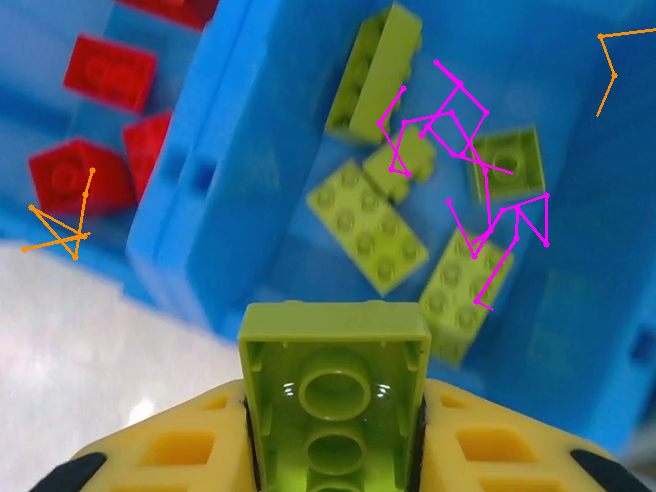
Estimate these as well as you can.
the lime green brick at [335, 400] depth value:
0.08 metres
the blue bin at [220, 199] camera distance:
0.15 metres
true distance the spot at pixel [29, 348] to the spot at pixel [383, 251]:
0.23 metres
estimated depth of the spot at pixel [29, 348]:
0.27 metres
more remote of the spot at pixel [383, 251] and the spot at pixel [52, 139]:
the spot at pixel [52, 139]
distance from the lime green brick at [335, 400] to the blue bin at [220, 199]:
0.09 metres
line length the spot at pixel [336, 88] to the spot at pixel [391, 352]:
0.19 metres
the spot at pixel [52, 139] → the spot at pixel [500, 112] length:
0.26 metres
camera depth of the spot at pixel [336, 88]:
0.23 metres
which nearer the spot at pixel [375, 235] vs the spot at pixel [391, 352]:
the spot at pixel [391, 352]
